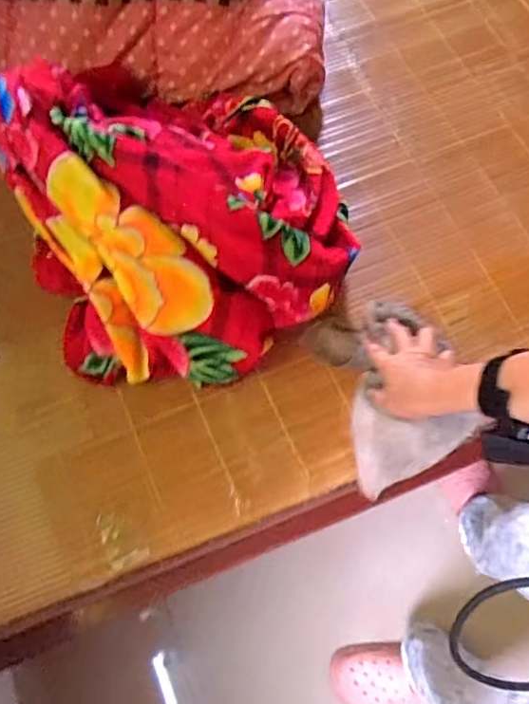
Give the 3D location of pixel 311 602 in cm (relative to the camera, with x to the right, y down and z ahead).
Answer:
(10.1, 53.3, 120.8)

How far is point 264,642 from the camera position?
116.9 cm

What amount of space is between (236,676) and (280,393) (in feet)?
2.464

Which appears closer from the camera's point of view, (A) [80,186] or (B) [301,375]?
(A) [80,186]

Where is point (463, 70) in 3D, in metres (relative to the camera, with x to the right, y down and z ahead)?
(0.302, -0.427, 0.850)

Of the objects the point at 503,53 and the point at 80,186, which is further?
the point at 503,53

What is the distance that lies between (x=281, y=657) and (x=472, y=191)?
96.1 cm

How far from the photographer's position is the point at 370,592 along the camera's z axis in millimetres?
1212

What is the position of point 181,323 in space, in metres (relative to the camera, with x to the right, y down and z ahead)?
(-0.088, -0.031, 0.597)

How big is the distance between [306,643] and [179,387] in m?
0.772

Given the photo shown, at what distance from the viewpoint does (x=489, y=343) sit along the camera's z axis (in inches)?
27.92

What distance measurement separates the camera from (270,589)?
1.213m

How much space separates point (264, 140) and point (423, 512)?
869 mm

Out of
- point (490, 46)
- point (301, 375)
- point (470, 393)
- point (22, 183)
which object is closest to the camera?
point (470, 393)

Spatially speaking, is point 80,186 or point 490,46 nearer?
point 80,186

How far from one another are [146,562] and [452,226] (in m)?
0.575

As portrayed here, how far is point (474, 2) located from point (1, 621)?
3.541ft

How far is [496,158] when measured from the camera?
0.783m

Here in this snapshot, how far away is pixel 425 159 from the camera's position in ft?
2.587

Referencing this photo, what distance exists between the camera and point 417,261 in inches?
29.42

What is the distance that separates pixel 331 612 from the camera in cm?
120.3

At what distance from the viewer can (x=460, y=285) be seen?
29.20 inches

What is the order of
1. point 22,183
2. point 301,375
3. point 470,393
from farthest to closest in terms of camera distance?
point 301,375, point 22,183, point 470,393
